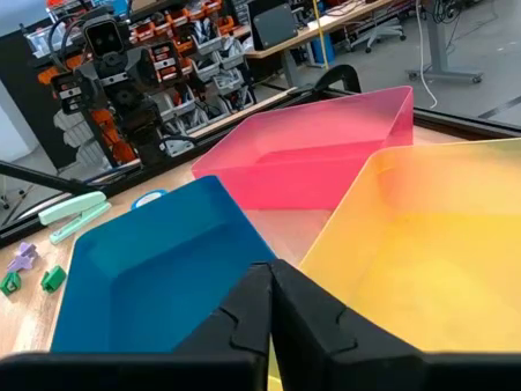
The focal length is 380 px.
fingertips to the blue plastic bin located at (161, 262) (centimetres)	37.4
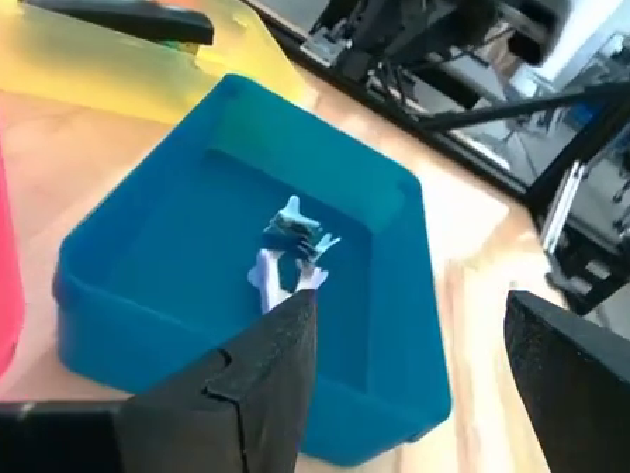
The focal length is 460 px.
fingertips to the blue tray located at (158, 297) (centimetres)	19.3
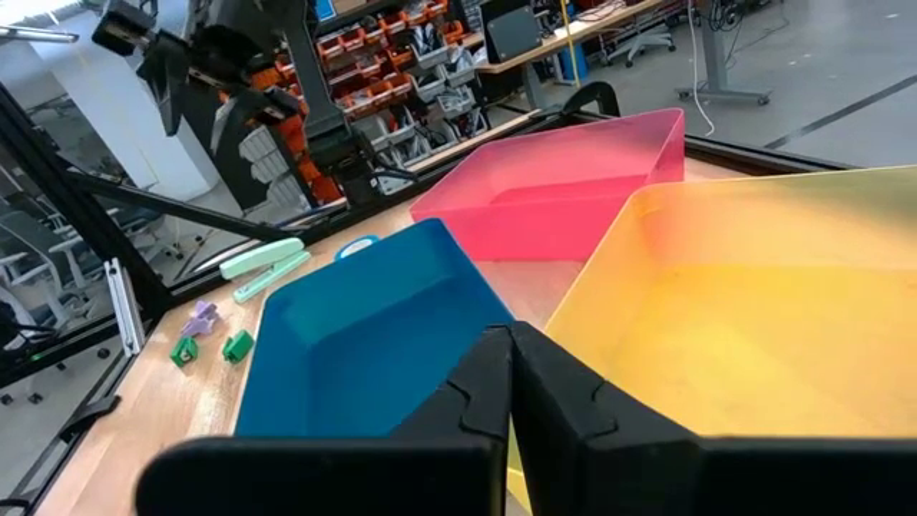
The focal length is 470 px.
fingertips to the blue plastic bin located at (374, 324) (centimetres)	37.2
